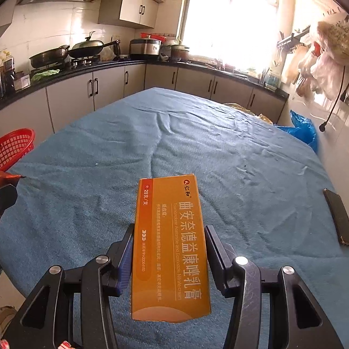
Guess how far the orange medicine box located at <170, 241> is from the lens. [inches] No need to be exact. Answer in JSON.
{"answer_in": 4}
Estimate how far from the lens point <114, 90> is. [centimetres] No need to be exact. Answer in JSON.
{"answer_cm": 120}
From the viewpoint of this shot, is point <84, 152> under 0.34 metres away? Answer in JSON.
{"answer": true}
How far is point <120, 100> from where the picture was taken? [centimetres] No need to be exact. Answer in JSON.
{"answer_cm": 45}
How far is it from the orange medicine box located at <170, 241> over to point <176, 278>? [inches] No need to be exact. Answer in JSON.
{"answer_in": 1}
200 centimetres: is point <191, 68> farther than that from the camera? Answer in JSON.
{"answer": false}
